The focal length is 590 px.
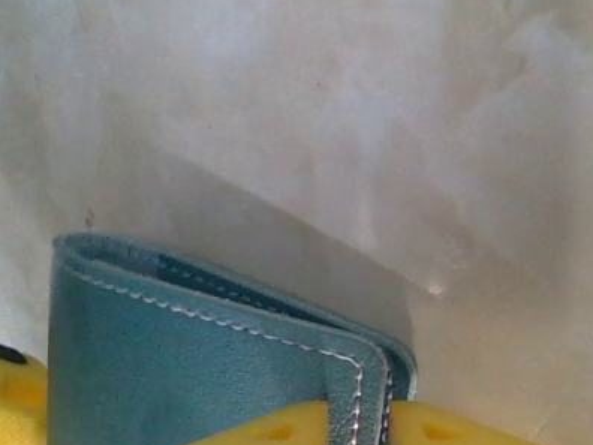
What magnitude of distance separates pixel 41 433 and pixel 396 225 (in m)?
0.101

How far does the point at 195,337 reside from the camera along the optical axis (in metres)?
0.101

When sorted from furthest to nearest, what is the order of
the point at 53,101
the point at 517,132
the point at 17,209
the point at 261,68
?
1. the point at 17,209
2. the point at 53,101
3. the point at 261,68
4. the point at 517,132

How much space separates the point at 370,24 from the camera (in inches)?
3.48

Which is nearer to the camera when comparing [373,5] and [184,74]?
[373,5]

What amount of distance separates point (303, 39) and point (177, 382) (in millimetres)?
62

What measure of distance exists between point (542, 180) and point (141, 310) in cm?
7.1

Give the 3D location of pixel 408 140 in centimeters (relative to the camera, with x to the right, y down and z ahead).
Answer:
(1.7, -1.3, 8.8)

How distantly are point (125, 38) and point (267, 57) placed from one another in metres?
0.042

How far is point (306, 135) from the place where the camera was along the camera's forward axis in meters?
0.101

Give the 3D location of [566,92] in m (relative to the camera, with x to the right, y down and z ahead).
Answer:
(0.034, -0.017, 0.071)

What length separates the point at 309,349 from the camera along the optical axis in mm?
91

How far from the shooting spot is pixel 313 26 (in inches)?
3.76

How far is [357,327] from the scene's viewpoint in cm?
10.0

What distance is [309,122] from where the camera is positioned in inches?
3.96

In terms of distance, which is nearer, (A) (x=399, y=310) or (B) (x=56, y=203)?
(A) (x=399, y=310)

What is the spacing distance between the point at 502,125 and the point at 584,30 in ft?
0.052

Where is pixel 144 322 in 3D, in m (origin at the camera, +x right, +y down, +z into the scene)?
(-0.026, 0.018, 0.107)

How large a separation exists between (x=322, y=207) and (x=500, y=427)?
46 mm

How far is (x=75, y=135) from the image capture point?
0.151 meters

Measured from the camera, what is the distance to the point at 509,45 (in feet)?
0.246

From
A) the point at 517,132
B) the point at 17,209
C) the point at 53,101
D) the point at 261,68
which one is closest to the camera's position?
the point at 517,132

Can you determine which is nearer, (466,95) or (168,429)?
(466,95)
